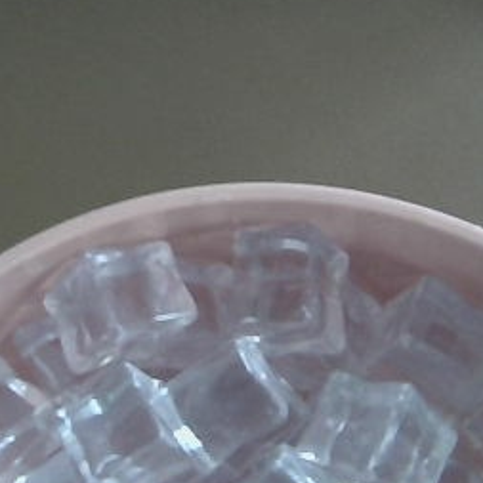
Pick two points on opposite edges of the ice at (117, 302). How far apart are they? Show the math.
Actual span ≈ 2.9 cm
Endpoints: (58, 326), (180, 278)
Span in pixels = √((180 - 58)² + (326 - 278)²) = 131 px
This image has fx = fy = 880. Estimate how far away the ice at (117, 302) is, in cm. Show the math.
Distance = focal length · actual span / span in pixels = 880 · 2.9 / 131 = 19.5 cm
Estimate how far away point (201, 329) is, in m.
0.20
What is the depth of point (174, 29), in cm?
27.3
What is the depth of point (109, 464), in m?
0.20
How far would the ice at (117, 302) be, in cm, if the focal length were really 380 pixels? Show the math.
Distance = focal length · actual span / span in pixels = 380 · 2.9 / 131 = 8.4 cm
